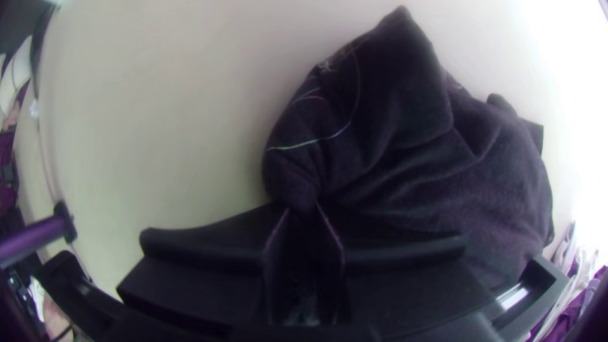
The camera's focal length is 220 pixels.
the spot at pixel (152, 185) distance from lens: 4.2 in.
the spot at pixel (467, 25) depth value: 3.6 in.
range to the spot at pixel (408, 166): 3.7 in.
lens-to-spot at pixel (412, 90) distance: 3.4 in.
foreground pick, the spot at pixel (130, 137) vs the spot at pixel (189, 247): The spot at pixel (189, 247).
